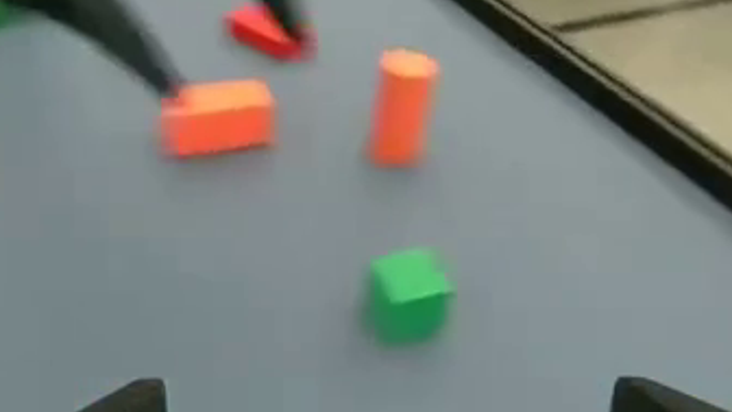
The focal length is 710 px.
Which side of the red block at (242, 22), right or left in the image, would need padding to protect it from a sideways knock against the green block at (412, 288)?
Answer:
right
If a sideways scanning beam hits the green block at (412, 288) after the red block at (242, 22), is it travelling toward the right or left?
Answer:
right
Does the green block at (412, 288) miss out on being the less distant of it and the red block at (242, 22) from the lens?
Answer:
no
